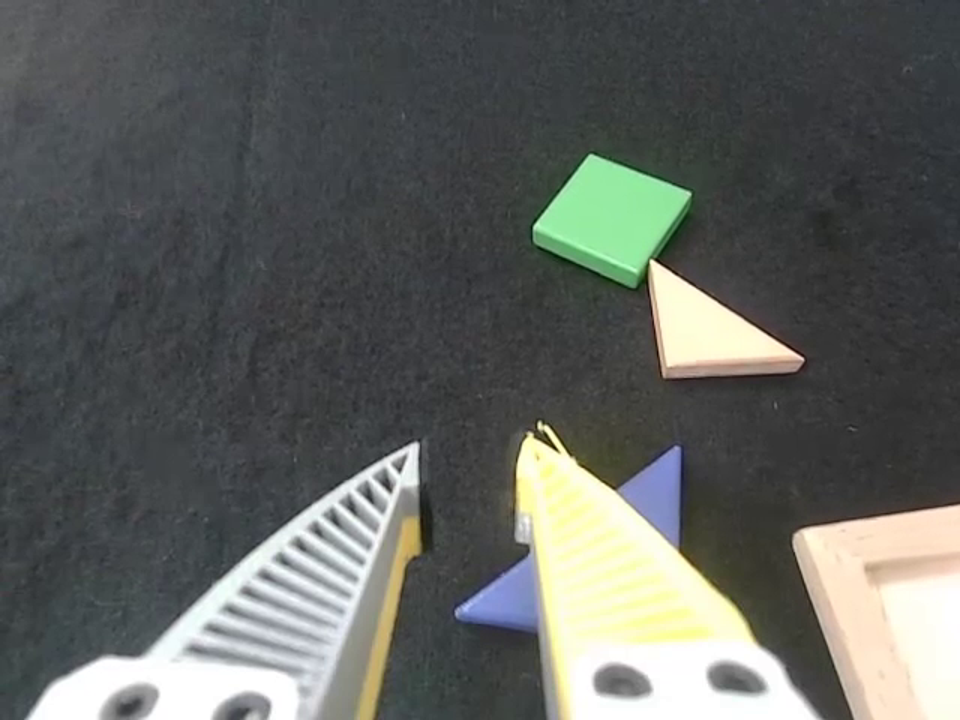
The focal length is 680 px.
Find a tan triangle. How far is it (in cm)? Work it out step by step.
Location: (719, 339)
Opposite edges: (684, 378), (729, 309)
Apparent size = √((729 − 684)² + (378 − 309)²) = 82 px
Physical size ≈ 2.2 cm
Depth = focal length × physical size ÷ apparent size = 680 × 2.2 ÷ 82 = 18.2 cm
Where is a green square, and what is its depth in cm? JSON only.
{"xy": [612, 221], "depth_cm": 20.2}
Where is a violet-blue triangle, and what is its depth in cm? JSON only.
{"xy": [654, 497], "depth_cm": 15.6}
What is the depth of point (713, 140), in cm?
22.3
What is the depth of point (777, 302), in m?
0.190
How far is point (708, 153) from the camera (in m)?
0.220
